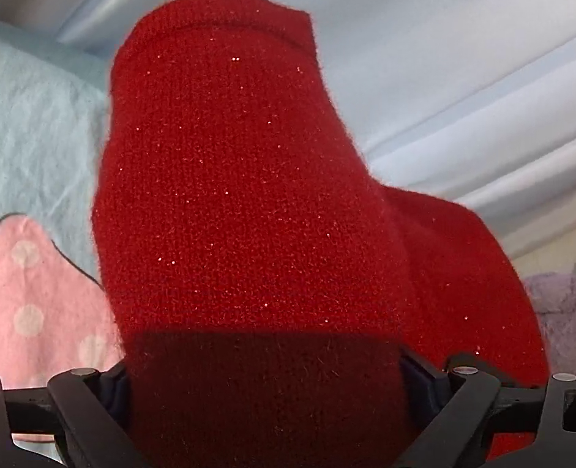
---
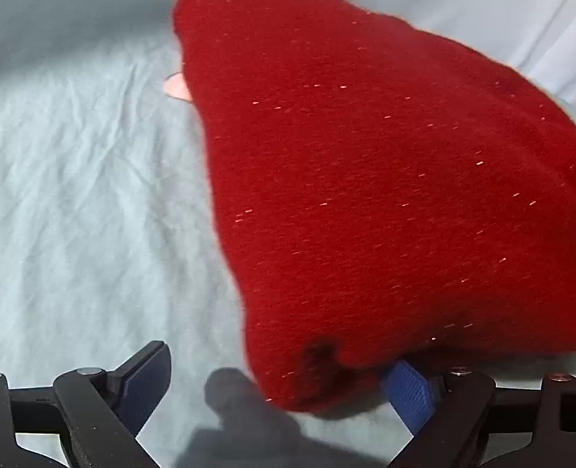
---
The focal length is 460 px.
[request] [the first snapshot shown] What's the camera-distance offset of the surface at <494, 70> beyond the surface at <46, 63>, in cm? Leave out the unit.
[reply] 18.1
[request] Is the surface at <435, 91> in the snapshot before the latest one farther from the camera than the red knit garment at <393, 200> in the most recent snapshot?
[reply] Yes.
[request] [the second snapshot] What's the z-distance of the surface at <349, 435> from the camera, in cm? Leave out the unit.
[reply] 18.5
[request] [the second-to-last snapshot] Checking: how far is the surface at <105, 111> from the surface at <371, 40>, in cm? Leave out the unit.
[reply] 23.7
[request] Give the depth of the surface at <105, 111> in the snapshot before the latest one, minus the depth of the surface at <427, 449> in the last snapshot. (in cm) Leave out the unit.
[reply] 17.5
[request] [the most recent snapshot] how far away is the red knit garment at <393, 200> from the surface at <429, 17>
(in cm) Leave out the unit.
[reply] 42.6
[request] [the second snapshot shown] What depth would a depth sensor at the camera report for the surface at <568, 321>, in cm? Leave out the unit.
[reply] 16.8
